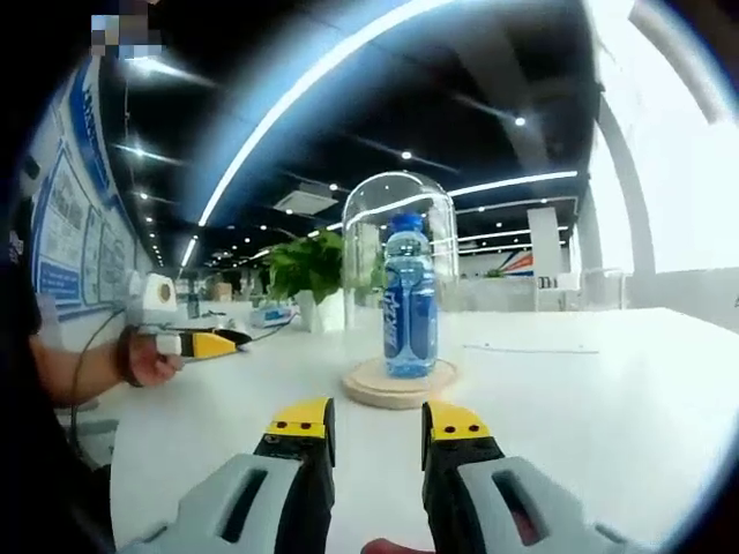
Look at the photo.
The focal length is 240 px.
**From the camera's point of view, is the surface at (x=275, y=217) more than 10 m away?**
nope

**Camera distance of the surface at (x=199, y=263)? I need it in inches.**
177.3 in.

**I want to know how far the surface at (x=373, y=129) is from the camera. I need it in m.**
Somewhere near 2.627 m.

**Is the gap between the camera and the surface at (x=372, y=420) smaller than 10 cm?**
nope

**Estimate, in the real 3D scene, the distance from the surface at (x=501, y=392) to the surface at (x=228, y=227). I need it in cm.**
596.5 cm

